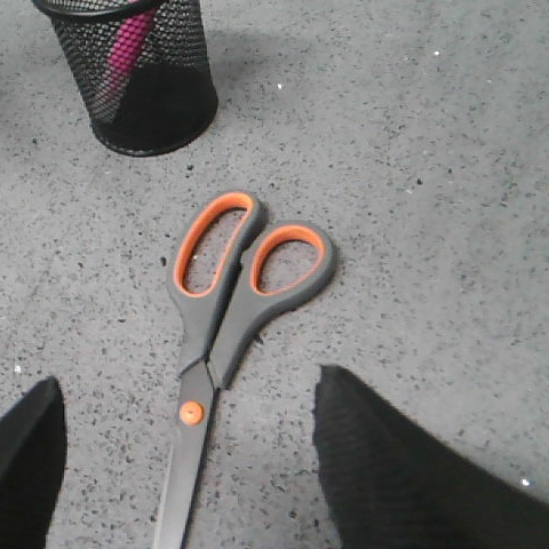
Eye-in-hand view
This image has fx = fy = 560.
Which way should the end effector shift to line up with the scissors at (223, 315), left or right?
right

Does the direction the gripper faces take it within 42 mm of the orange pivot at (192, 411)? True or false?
false

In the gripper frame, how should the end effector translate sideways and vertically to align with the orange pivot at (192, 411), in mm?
1 right, then 72 down

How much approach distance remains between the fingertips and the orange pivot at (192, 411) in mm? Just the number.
102

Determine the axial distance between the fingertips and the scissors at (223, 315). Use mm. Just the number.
139

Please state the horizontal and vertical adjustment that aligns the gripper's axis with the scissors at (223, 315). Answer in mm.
16 right, then 45 down

